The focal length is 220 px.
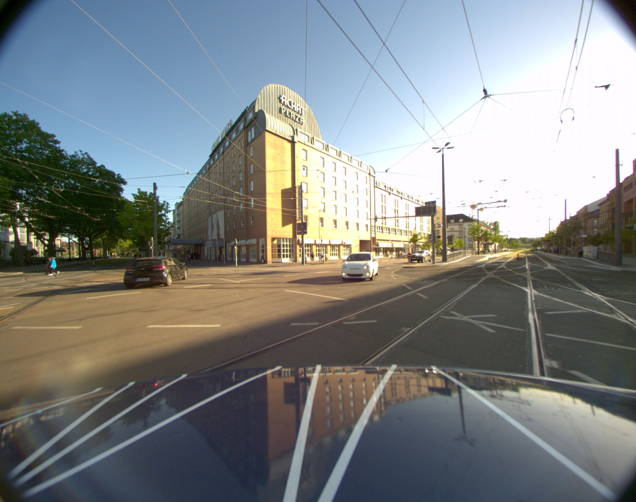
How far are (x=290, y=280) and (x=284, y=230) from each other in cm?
2204

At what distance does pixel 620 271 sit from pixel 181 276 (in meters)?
24.3

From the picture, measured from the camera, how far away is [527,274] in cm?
1145

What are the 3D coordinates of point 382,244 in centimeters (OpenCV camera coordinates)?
(1663, -228, 5885)

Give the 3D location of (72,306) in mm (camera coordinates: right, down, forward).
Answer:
(-7938, 1719, 7195)

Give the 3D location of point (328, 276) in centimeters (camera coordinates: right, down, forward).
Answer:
(50, 125, 1207)

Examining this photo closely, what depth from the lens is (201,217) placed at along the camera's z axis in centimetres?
6343

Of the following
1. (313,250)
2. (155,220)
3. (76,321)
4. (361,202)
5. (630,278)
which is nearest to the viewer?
(76,321)

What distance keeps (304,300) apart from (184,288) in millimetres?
6636

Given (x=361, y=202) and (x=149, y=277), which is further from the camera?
(x=361, y=202)

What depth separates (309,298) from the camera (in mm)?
7965

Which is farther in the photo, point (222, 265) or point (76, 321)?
point (222, 265)

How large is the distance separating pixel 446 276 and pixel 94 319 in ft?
44.7

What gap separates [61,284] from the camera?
41.8ft

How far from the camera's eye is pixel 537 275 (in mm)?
11171

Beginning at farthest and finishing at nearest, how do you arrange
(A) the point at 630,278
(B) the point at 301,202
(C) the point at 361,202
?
(C) the point at 361,202
(B) the point at 301,202
(A) the point at 630,278

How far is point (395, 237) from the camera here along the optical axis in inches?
2525

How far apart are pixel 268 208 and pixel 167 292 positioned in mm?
23913

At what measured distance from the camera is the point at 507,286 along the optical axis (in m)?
8.17

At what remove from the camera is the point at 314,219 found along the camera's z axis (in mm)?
38803

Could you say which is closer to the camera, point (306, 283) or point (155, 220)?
point (306, 283)

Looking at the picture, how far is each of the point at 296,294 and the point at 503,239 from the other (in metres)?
86.2

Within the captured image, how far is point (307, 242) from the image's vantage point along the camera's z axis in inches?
1457
